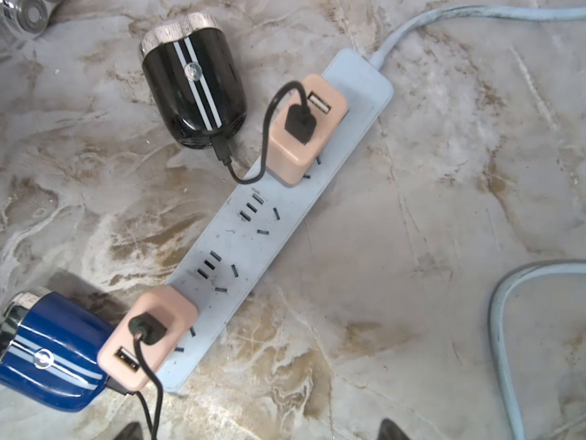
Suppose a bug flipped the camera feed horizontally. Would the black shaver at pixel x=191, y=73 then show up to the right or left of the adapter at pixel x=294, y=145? Right
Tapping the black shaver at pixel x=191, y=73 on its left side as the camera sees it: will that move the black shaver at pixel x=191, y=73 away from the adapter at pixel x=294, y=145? No
